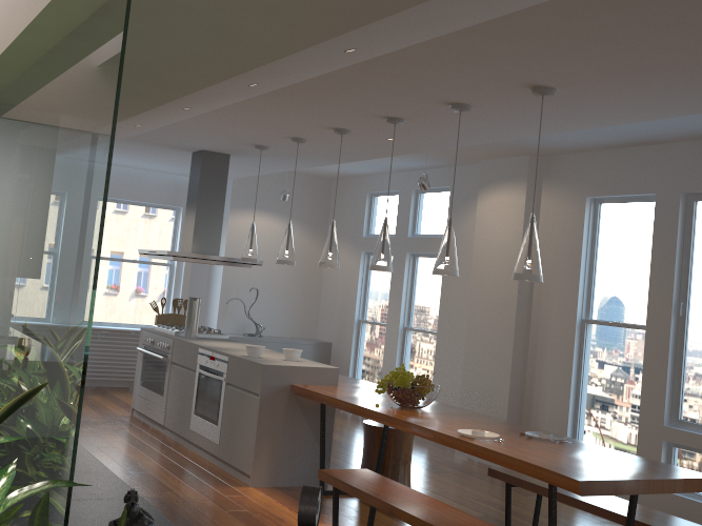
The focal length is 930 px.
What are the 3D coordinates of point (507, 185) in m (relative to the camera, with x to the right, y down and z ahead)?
(1.40, -0.69, 8.28)

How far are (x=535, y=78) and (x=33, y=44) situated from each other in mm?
2322

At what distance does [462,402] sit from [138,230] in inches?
183

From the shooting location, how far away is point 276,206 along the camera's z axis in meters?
11.2

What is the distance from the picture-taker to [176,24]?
10.5 ft

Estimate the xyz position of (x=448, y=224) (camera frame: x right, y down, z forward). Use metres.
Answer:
(0.56, -0.22, 5.33)

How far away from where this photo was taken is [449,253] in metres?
5.29

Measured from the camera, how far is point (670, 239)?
676 centimetres

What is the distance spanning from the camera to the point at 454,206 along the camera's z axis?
9200 mm

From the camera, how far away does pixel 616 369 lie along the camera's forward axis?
723 cm

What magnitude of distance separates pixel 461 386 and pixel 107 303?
4.51 meters

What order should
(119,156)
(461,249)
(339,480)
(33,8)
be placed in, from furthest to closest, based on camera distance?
1. (119,156)
2. (461,249)
3. (339,480)
4. (33,8)

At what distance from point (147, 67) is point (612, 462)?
2.84 m

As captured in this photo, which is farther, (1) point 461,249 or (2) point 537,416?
(1) point 461,249

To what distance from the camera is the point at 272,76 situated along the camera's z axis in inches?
171

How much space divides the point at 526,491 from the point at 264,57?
4.72 m

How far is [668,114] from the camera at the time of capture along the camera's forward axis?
503cm

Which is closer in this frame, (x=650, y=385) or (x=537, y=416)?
(x=650, y=385)

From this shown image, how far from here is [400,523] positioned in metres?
5.85

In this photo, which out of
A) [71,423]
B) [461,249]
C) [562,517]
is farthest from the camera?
[461,249]

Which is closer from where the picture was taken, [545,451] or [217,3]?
[217,3]

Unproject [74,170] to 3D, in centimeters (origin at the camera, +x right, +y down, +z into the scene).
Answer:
(-93, -31, 315)

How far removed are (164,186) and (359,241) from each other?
242 cm
